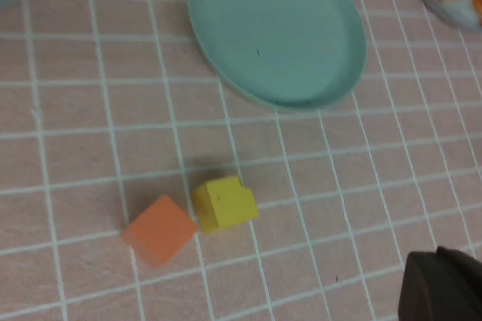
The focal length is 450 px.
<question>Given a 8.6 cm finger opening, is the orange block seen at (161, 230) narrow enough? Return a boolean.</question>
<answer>True</answer>
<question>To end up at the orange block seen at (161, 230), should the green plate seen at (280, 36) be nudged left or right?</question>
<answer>Left.</answer>
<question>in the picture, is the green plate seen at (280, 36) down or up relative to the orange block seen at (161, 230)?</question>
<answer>Up.</answer>
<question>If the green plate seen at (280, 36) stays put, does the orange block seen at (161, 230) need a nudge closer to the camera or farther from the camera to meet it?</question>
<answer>Farther.</answer>
